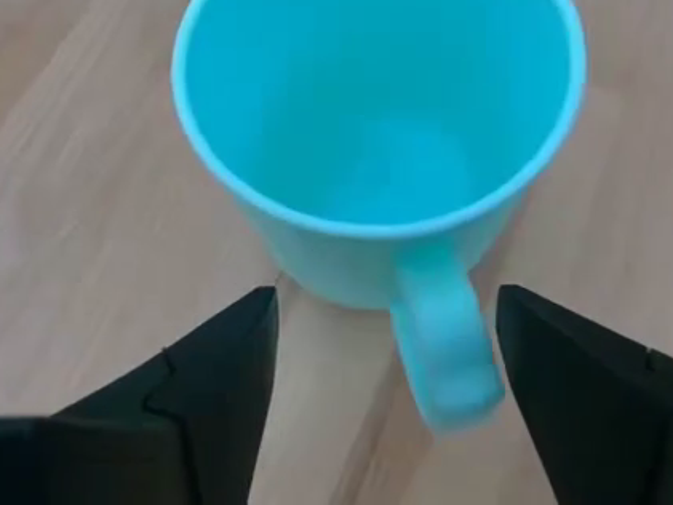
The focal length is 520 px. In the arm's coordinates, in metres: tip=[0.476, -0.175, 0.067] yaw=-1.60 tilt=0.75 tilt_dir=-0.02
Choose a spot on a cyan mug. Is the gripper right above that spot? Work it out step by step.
Cyan mug: pixel (379, 55)
Going straight down, the gripper lands at: (390, 312)
Error right in the picture ≈ 0.001 m
Error up in the picture ≈ 0.079 m
Picture right, in the arm's axes = (cos(yaw), sin(yaw)) = (cos(-1.60), sin(-1.60)) = (-0.029, -1.000)
Picture up, in the arm's axes = (-sin(yaw), cos(yaw)) = (1.000, -0.029)
Move = error right · picture right + error up · picture up = 0.001 · (-0.029, -1.000) + 0.079 · (1.000, -0.029) = (0.079, -0.003) m
Goal = tip + move = (0.476, -0.175) + (0.079, -0.003) = (0.555, -0.178) m
Length of the move = √(0.079² + (-0.003)²) = 0.079 m
Lined up (within 0.02 m)? 0.079 ≥ 0.02, so no
